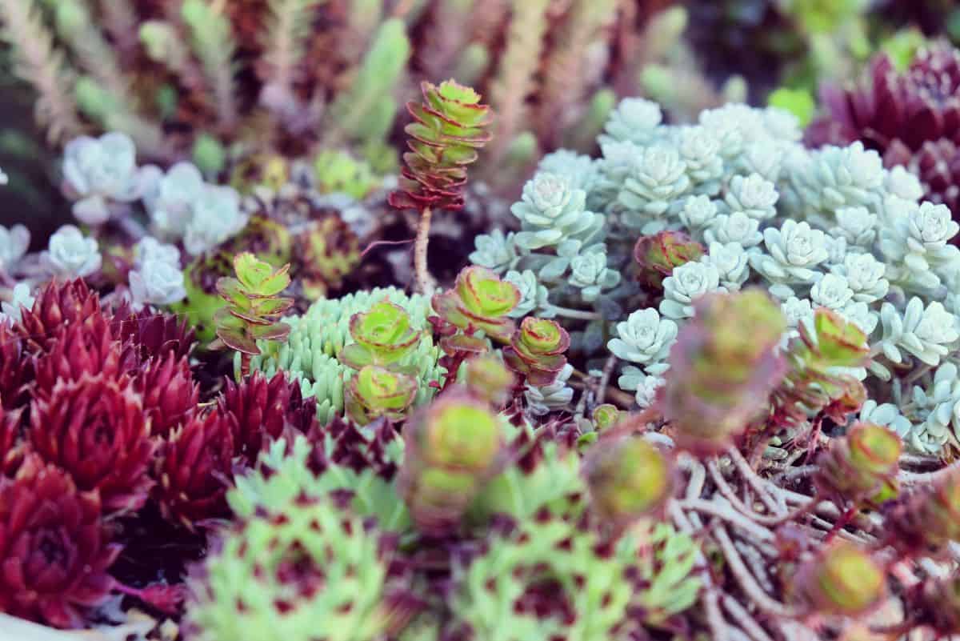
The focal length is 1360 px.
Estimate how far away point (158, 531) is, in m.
0.345
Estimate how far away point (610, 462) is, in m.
0.282
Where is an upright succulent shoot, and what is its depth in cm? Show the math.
Position in the image: (440, 157)
Edges: (417, 287), (457, 83)
Apparent size = √((457 − 417)² + (287 − 83)²) = 208 px
Real size ≈ 5.8 cm
Distance from the camera = focal length × real size ÷ apparent size = 1360 × 5.8 ÷ 208 = 37.9 cm
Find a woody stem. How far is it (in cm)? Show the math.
Position in the image: (422, 254)
Edges: (422, 293), (424, 207)
Apparent size = √((424 − 422)² + (293 − 207)²) = 86 px
Real size ≈ 2.6 cm
Distance from the camera = focal length × real size ÷ apparent size = 1360 × 2.6 ÷ 86 = 41.1 cm
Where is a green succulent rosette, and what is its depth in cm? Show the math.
Position in the image: (447, 459)
Edges: (424, 533), (469, 394)
Apparent size = √((469 − 424)² + (533 − 394)²) = 146 px
Real size ≈ 3.0 cm
Distance from the camera = focal length × real size ÷ apparent size = 1360 × 3.0 ÷ 146 = 27.9 cm
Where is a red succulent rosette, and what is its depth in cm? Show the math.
Position in the image: (96, 438)
Edges: (54, 386), (146, 498)
Apparent size = √((146 − 54)² + (498 − 386)²) = 145 px
Real size ≈ 3.4 cm
Distance from the camera = focal length × real size ÷ apparent size = 1360 × 3.4 ÷ 145 = 31.9 cm
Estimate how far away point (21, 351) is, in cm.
35.2
